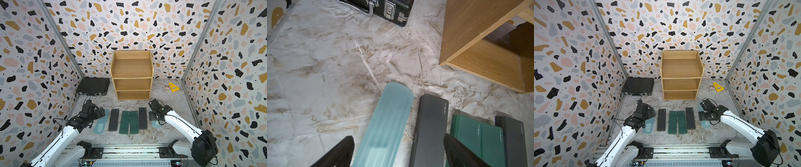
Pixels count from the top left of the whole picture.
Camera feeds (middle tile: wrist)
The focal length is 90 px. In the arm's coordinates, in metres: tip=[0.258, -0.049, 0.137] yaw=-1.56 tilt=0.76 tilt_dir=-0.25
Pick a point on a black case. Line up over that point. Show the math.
Black case: pixel (428, 129)
Where the gripper would land: (386, 125)
Error right in the picture ≈ 0.094 m
Error up in the picture ≈ -0.009 m
Picture right, in the arm's axes = (cos(yaw), sin(yaw)) = (cos(-1.56), sin(-1.56)) = (0.011, -1.000)
Picture up, in the arm's axes = (-sin(yaw), cos(yaw)) = (1.000, 0.011)
Move = error right × picture right + error up × picture up = 0.094 × (0.011, -1.000) + (-0.009) × (1.000, 0.011) = (-0.008, -0.094) m
New position = tip + move = (0.258, -0.049) + (-0.008, -0.094) = (0.250, -0.143) m
Length of the move = √((-0.008)² + (-0.094)²) = 0.094 m
Lined up before the move (within 0.02 m)? 0.094 ≥ 0.02, so no
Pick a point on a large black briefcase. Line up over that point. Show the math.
Large black briefcase: pixel (389, 9)
Where the gripper would land: (386, 125)
Error right in the picture ≈ -0.005 m (measured parallel to the ground, though from here the point appears right of the landing spot)
Error up in the picture ≈ 0.259 m
Picture right, in the arm's axes = (cos(yaw), sin(yaw)) = (cos(-1.56), sin(-1.56)) = (0.011, -1.000)
Picture up, in the arm's axes = (-sin(yaw), cos(yaw)) = (1.000, 0.011)
Move = error right × picture right + error up × picture up = -0.005 × (0.011, -1.000) + 0.259 × (1.000, 0.011) = (0.259, 0.008) m
New position = tip + move = (0.258, -0.049) + (0.259, 0.008) = (0.517, -0.041) m
Length of the move = √(0.259² + 0.008²) = 0.259 m
Lined up before the move (within 0.02 m)? 0.259 ≥ 0.02, so no
